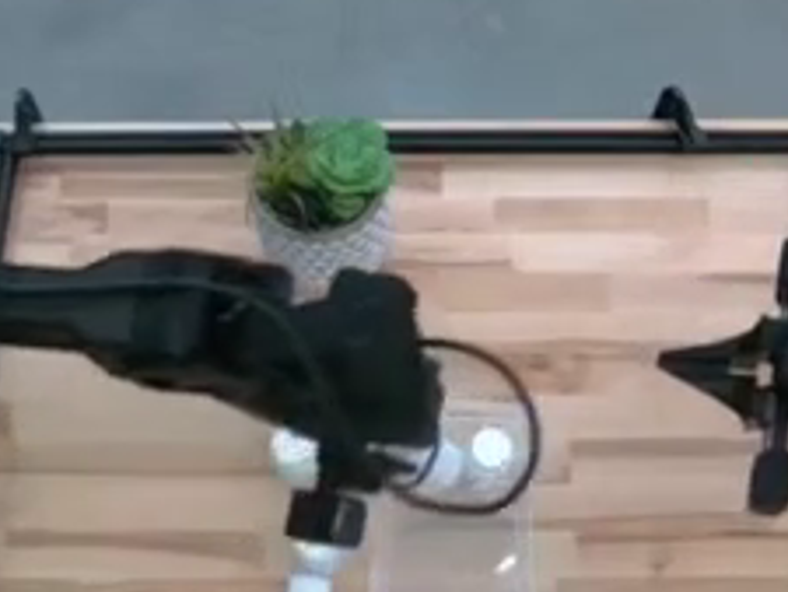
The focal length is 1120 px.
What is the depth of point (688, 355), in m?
0.782
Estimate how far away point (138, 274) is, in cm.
62.2
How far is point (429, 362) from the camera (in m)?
0.697
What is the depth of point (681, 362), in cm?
78.2
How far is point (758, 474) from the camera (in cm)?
72.5
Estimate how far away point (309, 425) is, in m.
0.708
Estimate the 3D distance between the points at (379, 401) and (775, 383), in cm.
28.0
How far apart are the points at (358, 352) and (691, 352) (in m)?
0.283
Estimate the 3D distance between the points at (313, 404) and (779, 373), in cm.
32.4
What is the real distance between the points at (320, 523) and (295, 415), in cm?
7.7
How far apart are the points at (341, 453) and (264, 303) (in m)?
0.148
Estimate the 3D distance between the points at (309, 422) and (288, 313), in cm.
10.0
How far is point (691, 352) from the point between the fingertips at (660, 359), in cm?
2.4
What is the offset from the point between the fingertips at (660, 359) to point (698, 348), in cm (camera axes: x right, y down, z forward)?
2.3, -0.8, -1.5
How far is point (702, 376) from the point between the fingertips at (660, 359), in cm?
3.4
